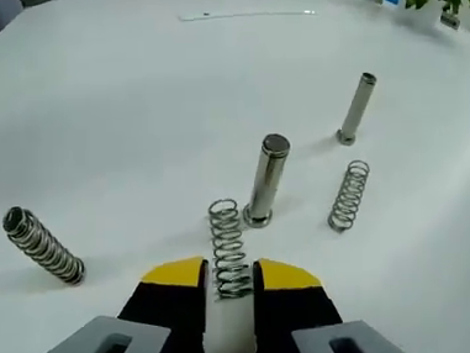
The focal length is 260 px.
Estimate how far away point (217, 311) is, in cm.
10.4
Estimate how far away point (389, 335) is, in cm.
9.1
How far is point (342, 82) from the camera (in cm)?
27.0
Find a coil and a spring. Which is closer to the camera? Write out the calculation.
Coil: pixel (232, 272), depth ≈ 11.9 cm
Spring: pixel (353, 188), depth ≈ 16.2 cm
Depths: 11.9 < 16.2
Answer: coil
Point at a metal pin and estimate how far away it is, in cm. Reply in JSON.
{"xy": [257, 215], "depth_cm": 13.6}
